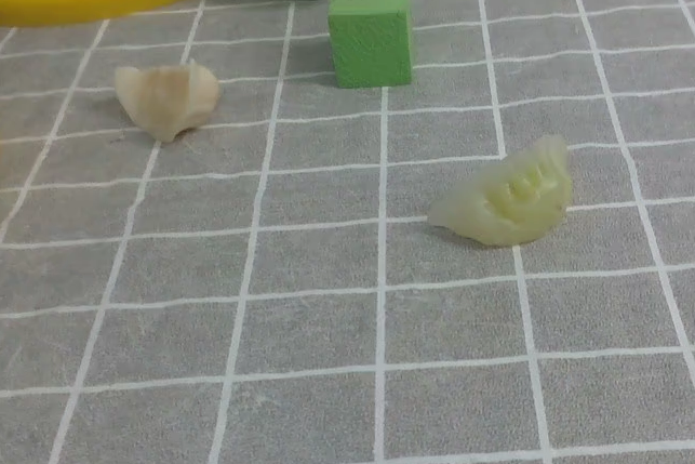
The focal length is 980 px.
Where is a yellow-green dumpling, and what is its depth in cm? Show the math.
Pixel: (508, 196)
Endpoints: (453, 233), (570, 173)
Span in pixels = sqrt((570 - 453)**2 + (233 - 173)**2) = 131 px
Real span ~ 4.9 cm
Distance = focal length * real span / span in pixels = 980 * 4.9 / 131 = 36.7 cm
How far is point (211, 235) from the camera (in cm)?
37.7
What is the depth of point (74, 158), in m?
0.425
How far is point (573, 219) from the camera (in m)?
0.368
